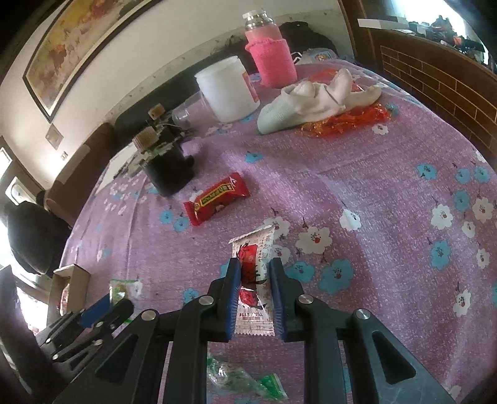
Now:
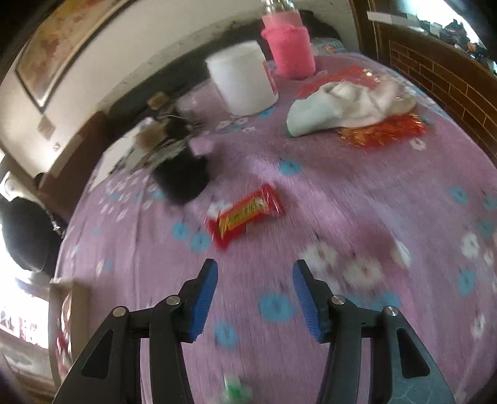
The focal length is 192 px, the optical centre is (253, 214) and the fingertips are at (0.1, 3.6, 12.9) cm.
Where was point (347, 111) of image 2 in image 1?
[306, 106]
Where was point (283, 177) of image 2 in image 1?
[248, 166]
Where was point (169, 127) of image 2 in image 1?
[164, 133]
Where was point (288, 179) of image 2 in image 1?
[252, 167]
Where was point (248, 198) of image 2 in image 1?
[218, 184]
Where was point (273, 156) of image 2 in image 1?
[242, 150]
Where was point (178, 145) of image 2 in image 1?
[168, 146]
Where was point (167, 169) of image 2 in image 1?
[157, 165]
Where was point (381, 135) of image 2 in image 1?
[342, 124]
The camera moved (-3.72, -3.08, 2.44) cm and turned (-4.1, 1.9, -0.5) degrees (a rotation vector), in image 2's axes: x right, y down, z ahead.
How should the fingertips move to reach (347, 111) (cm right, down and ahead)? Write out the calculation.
In image 1: (306, 106)
Lens distortion: too large to triangulate
Depth by eye: about 15.1 cm
Right of the camera: about 9.1 cm
Down from the camera: about -10.0 cm
From the fingertips = (right, down, depth) - fingertips = (9.1, -10.0, 15.1) - (0.1, 3.6, 12.9) = (9.0, -13.6, 2.2) cm
Between the fingers? no
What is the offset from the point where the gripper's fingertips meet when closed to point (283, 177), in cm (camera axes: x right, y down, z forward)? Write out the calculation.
In image 1: (248, 166)
Lens distortion: small
Without the rotation = (248, 166) rotated by (4.1, -1.9, 0.5) degrees = (242, 151)
Shift in x = 242 - 283 = -41 px
Pixels from centre = 242 - 253 = -11 px
Depth = (focal length * move right - pixels from centre * move ahead) / shift = (192 * (-3.72) - (-11) * 2.44) / (-41) = (-714.24 - (-26.84)) / (-41) = -687.4 / (-41) = 16.8 cm
Right of the camera = (x - centre x) * depth / focal length = (283 - 253) * 16.8 / 192 = 2.6 cm
Down from the camera = (y - centre y) * depth / focal length = (177 - 214) * 16.8 / 192 = -3.2 cm
From the fingertips = (right, down, depth) - fingertips = (2.6, -3.2, 16.8) - (0.1, 3.6, 12.9) = (2.5, -6.8, 3.9) cm
Between the fingers? no
